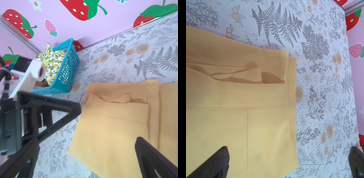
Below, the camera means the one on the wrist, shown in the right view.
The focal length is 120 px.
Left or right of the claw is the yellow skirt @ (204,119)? left
